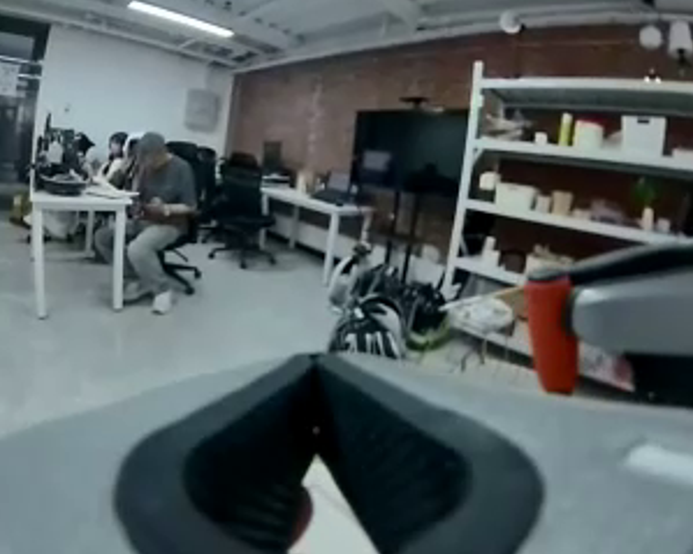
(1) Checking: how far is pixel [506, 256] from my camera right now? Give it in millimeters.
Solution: 2368
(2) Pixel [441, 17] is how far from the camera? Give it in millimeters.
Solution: 2635
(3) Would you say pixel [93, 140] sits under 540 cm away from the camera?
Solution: Yes.
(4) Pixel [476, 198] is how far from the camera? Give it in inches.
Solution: 94.1
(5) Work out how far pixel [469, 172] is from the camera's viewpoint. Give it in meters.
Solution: 2.274
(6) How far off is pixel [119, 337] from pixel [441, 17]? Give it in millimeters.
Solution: 3627
